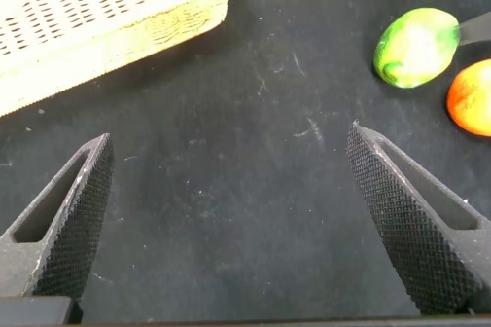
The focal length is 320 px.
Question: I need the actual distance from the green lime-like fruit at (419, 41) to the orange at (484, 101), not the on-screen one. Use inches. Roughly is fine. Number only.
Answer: 4

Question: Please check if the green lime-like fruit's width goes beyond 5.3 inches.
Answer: No.

